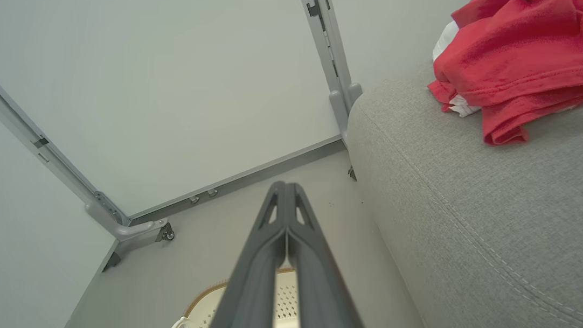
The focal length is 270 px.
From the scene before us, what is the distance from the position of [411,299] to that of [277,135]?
628mm

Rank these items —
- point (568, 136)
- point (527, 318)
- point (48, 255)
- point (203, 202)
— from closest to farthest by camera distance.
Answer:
point (527, 318)
point (568, 136)
point (48, 255)
point (203, 202)

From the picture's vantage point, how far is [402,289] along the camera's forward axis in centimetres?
53.6

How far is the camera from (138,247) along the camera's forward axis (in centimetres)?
99.3

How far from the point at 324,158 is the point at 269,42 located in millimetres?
447

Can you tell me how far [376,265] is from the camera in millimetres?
597

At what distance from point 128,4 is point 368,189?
790 millimetres

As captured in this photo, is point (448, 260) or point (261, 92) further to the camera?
point (261, 92)

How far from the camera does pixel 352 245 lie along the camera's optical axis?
661 millimetres

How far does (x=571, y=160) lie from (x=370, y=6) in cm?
69.7

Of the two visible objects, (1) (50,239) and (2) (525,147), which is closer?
(2) (525,147)

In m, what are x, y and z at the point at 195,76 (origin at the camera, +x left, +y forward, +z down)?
(0.298, 0.811, -0.274)

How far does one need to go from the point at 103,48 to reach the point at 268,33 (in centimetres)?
48.8

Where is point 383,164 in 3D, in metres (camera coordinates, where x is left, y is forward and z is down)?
(-0.133, 0.387, 0.001)

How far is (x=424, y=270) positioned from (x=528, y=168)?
14.4cm

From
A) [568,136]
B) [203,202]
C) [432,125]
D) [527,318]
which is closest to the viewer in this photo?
[527,318]

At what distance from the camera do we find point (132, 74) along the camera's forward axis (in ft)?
2.58

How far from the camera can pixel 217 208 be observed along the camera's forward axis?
3.333 feet

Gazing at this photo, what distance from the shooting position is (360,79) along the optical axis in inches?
34.10

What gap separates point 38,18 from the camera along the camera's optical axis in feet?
2.23

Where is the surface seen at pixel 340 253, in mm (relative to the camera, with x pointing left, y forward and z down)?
(-121, 654, 221)

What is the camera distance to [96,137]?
0.87 meters
